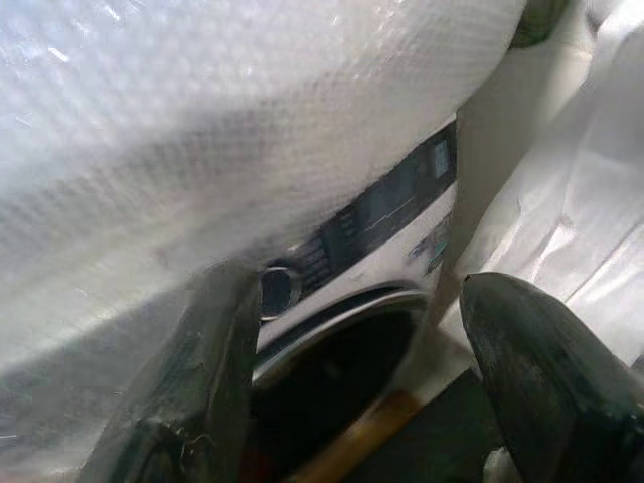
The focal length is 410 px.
<question>Could you estimate how much farther point (x=431, y=45) is from the camera than point (x=43, y=110) (centimetres)? Number only.</question>
<answer>11.9</answer>
<question>How far away from the viewer does point (x=51, y=398) sit (centimetres)? Number only.</question>
<answer>23.3</answer>
<question>If I'm looking through this camera, how far away is point (x=71, y=372) (centimetres)? Number only.</question>
<answer>23.7</answer>
<question>how far away is point (x=486, y=43) from the camera in this shot
Use centimetres. Number only.</question>
<answer>32.7</answer>
<question>Estimate how far from the lens point (x=570, y=146) is. Use centimetres. Number only.</question>
<answer>39.7</answer>
<question>Estimate the camera's range to point (x=226, y=105). Use centimetres. Number only.</question>
<answer>19.6</answer>
